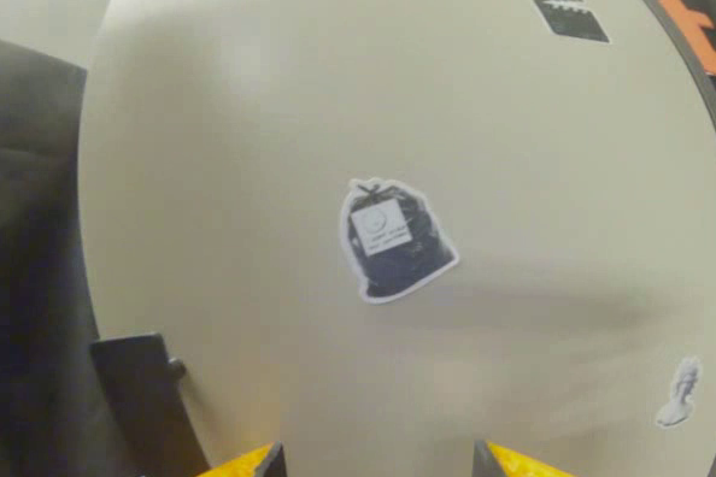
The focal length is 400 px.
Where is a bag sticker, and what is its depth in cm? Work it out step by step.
Pixel: (400, 251)
Edges: (346, 254), (432, 210)
Span in pixels = sqrt((432 - 346)^2 + (254 - 210)^2) = 97 px
True span ≈ 3.7 cm
Distance from the camera = focal length * true span / span in pixels = 400 * 3.7 / 97 = 15.3 cm
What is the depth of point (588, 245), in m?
0.148
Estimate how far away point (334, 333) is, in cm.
14.6
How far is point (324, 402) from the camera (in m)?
0.146
